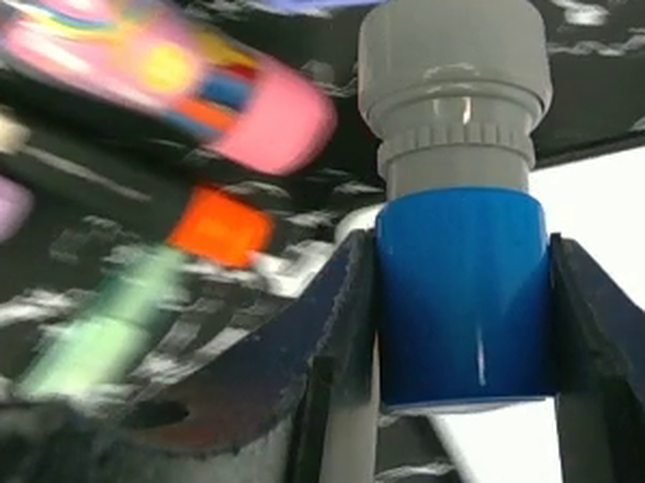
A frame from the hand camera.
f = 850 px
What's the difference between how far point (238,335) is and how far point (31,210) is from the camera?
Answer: Around 6.0 cm
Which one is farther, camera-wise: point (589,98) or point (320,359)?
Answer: Point (589,98)
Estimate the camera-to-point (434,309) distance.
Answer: Around 12.1 cm
